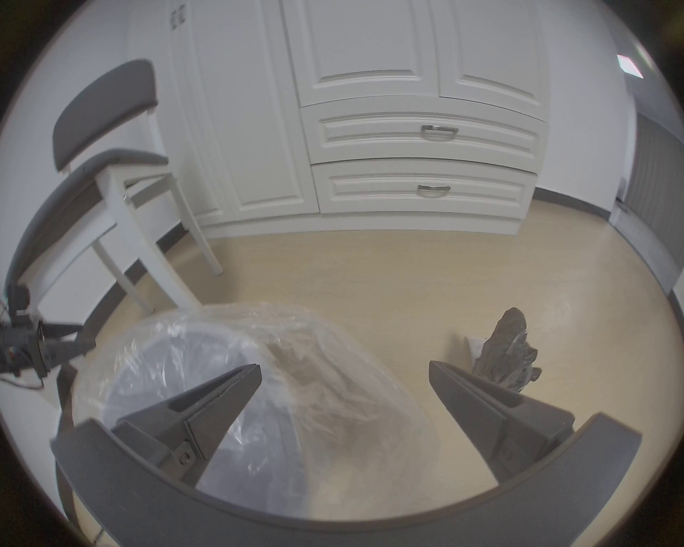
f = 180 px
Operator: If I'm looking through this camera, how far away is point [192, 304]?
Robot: 0.254 metres
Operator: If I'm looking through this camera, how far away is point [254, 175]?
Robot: 0.591 metres
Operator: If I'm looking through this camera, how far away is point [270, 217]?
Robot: 0.722 metres
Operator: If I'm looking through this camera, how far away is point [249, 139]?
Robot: 0.498 metres
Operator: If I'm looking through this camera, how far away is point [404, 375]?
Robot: 0.306 metres
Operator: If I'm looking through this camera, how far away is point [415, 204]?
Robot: 0.588 metres
